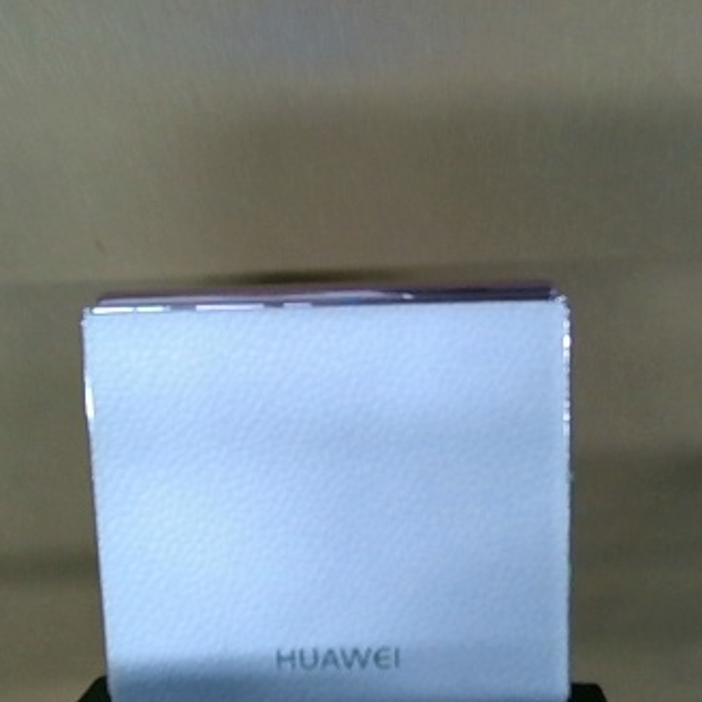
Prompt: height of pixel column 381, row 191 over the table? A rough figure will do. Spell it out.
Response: Zero millimetres.

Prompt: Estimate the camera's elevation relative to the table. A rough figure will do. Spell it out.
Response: One hundred sixty-seven millimetres.

